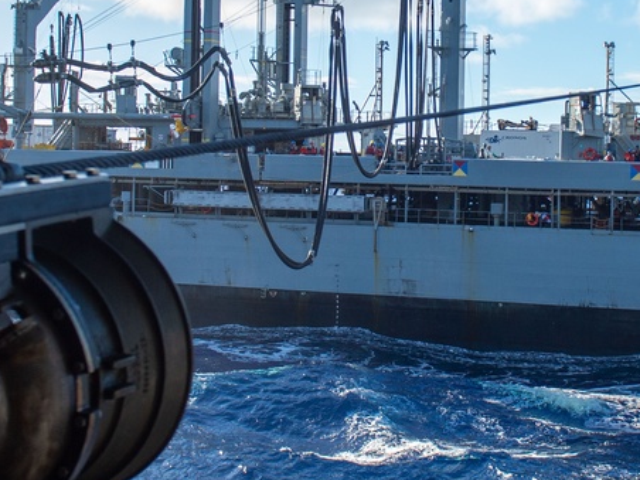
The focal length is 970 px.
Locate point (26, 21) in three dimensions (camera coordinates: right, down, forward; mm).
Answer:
(-10763, -7999, 34735)

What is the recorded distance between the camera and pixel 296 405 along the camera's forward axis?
66.0 ft

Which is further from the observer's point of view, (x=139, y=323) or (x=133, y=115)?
(x=133, y=115)

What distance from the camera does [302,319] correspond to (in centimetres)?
2771

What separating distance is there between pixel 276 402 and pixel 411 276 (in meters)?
8.31

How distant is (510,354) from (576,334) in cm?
189

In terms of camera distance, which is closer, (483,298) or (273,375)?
(273,375)

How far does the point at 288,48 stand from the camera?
34491 mm

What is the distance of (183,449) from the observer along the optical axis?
676 inches

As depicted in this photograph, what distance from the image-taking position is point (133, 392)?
8.73ft

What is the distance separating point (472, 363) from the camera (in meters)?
25.2

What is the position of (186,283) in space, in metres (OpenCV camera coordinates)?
(-3.93, 1.29, 28.26)

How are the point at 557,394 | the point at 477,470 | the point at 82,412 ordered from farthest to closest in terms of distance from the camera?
the point at 557,394 > the point at 477,470 > the point at 82,412

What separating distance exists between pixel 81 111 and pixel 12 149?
354 centimetres

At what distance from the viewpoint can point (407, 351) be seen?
25611mm

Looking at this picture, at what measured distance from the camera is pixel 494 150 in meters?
37.6

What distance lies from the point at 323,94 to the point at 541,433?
1608 cm

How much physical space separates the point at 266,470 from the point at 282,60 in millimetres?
20878

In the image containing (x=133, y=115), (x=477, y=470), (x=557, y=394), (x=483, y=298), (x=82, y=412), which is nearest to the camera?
(x=82, y=412)

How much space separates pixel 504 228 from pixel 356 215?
4.36 meters

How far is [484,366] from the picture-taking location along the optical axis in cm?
2495

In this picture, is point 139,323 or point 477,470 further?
point 477,470

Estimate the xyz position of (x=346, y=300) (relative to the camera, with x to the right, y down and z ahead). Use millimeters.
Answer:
(704, 1705, 27504)
